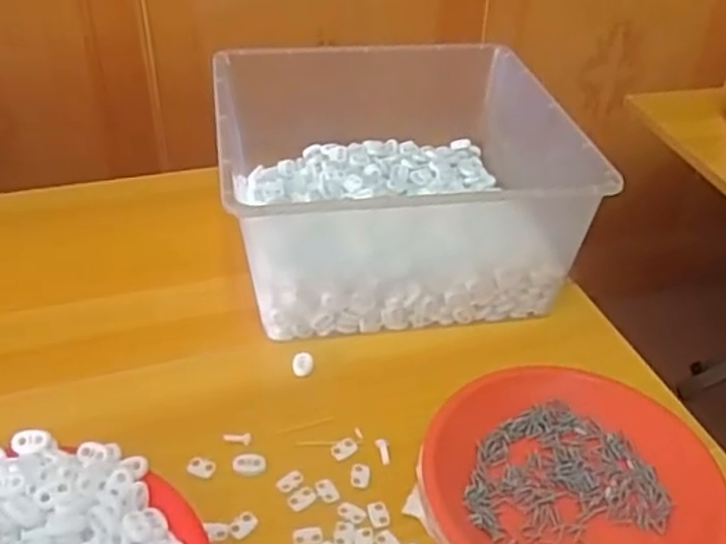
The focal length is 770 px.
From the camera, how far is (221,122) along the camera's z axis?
62.2cm

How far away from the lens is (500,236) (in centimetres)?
64.5

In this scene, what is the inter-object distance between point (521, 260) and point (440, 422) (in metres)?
0.173

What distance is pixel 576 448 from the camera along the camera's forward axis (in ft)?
1.786

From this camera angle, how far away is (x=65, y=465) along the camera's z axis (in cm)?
47.7

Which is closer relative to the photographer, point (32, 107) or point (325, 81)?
point (325, 81)

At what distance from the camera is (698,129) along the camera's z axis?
3.121 ft

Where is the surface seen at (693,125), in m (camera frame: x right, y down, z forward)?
(0.417, -0.185, 0.952)

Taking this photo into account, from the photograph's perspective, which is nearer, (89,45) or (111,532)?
(111,532)

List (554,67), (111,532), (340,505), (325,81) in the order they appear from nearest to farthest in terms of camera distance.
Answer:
(111,532) → (340,505) → (325,81) → (554,67)

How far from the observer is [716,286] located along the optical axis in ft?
4.255

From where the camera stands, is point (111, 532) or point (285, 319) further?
point (285, 319)

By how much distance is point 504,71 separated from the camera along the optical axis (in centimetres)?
76.7

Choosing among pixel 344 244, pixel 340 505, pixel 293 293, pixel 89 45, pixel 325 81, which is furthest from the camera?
pixel 89 45

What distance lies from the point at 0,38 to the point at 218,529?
632 millimetres

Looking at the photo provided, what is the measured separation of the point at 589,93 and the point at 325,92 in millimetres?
515

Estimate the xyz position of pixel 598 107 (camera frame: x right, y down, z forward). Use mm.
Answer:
(358, -249, 1150)

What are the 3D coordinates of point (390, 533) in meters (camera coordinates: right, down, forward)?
(0.018, 0.165, 0.490)

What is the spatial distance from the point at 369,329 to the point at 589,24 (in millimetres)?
659

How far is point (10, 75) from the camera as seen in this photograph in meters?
0.886

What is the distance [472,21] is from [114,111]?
46.6 centimetres

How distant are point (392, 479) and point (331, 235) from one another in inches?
9.11

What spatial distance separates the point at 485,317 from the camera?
2.134 feet
